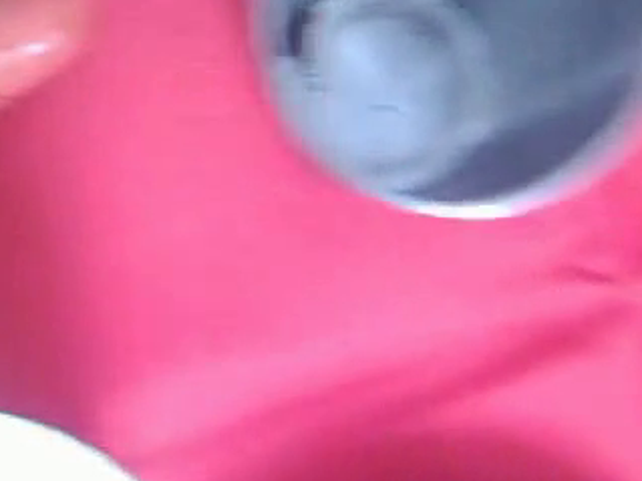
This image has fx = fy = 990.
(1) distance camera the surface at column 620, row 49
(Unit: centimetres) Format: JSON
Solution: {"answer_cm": 19.8}
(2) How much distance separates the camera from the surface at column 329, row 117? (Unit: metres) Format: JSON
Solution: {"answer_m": 0.258}
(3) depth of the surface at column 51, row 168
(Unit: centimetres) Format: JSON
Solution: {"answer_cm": 24.8}
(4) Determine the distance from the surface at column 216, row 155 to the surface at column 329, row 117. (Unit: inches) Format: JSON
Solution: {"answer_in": 1.2}
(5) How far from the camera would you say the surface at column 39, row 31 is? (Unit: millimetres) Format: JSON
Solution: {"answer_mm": 228}
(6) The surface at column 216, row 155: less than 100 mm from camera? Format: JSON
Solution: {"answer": false}
